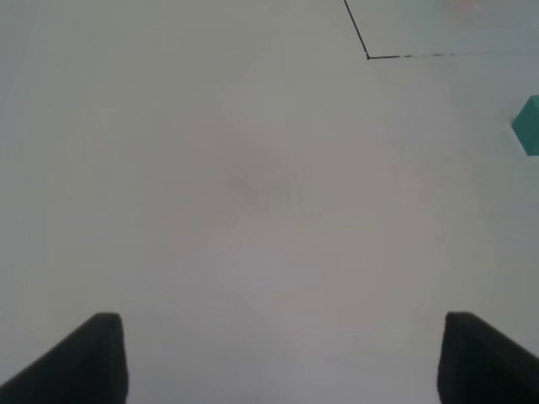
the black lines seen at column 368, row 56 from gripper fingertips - 17.7 in
